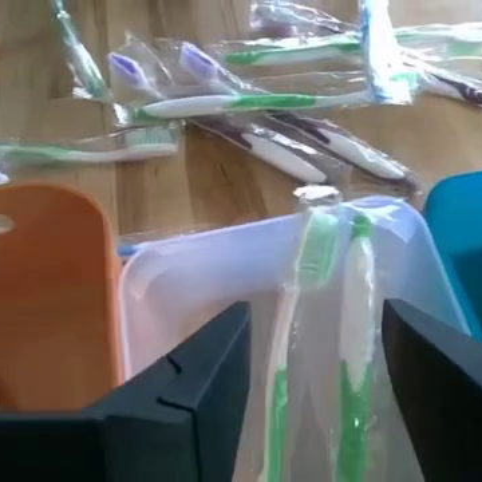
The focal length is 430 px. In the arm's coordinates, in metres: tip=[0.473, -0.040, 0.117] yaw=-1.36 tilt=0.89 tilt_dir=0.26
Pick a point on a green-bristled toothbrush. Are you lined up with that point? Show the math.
Green-bristled toothbrush: pixel (362, 315)
Going straight down, the gripper lands at: (319, 386)
Error right in the picture ≈ 0.017 m
Error up in the picture ≈ 0.023 m
Picture right, in the arm's axes = (cos(yaw), sin(yaw)) = (cos(-1.36), sin(-1.36)) = (0.209, -0.978)
Picture up, in the arm's axes = (-sin(yaw), cos(yaw)) = (0.978, 0.209)
Move = error right · picture right + error up · picture up = 0.017 · (0.209, -0.978) + 0.023 · (0.978, 0.209) = (0.026, -0.012) m
Goal = tip + move = (0.473, -0.040) + (0.026, -0.012) = (0.499, -0.052) m
Distance to move = √(0.026² + (-0.012)²) = 0.029 m
Lined up (within 0.02 m)? 0.029 ≥ 0.02, so no
